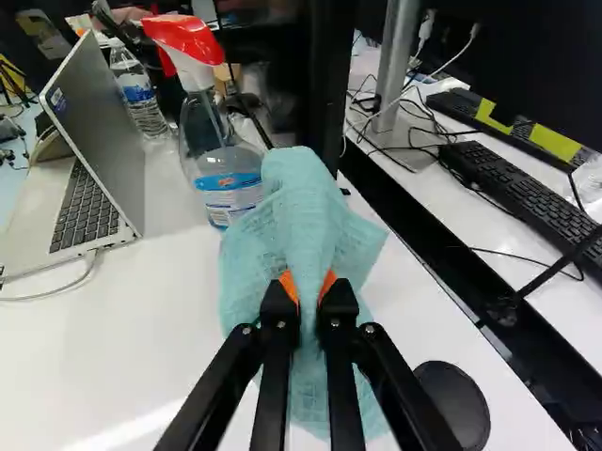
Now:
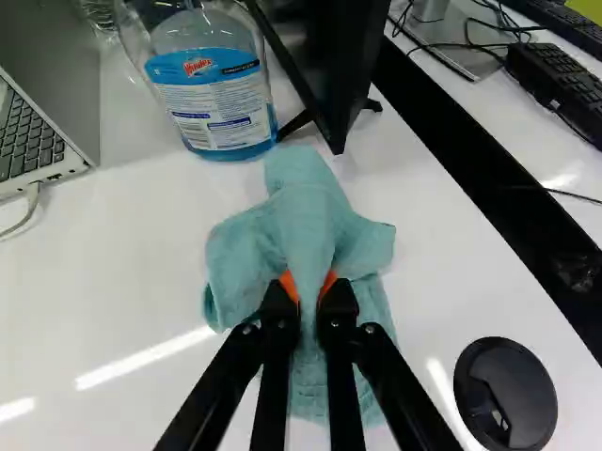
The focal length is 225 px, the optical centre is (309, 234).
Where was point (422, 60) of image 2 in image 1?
[378, 159]
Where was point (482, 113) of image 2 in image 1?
[421, 195]
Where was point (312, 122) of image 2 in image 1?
hidden
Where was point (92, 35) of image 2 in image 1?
[141, 140]
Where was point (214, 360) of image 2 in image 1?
on the gripper
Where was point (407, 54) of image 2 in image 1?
[368, 154]
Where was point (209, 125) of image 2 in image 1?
[229, 211]
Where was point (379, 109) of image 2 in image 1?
[347, 193]
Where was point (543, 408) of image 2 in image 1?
[478, 417]
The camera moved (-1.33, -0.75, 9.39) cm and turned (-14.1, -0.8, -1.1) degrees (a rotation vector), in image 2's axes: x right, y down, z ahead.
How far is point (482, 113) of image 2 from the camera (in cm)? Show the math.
Same point in image 1: (421, 195)
Lens distortion: small
With the camera's turn undone = (421, 195) rotated by (14.1, 0.8, 1.1) degrees = (435, 136)
Disparity in x = 435 − 482 = -47 px
Pixels from centre = 435 − 309 = 126 px
Depth = (focal length × move right − pixels from centre × move ahead) / disparity = (225 × (-1.33) − 126 × 9.39) / (-47) = (-299.25 − 1183.14) / (-47) = -1482.39 / (-47) = 31.5 cm
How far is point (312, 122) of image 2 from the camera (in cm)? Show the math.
Same point in image 1: hidden, so can't triangulate
Depth ≈ 30.5 cm
